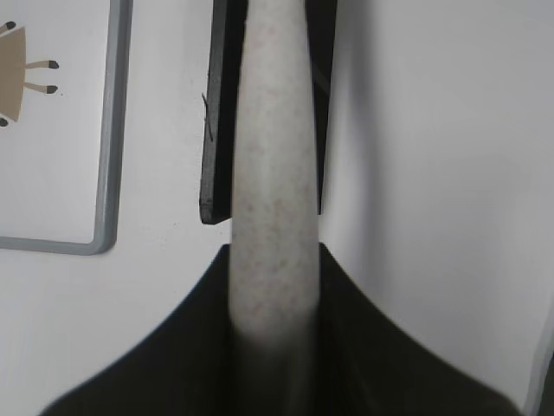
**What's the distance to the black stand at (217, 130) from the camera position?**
Maybe 0.152 meters.

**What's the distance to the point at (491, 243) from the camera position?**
Maybe 0.265 meters.

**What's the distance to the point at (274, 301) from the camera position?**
Maybe 0.090 meters.

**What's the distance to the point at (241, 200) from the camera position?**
Maybe 0.096 meters.

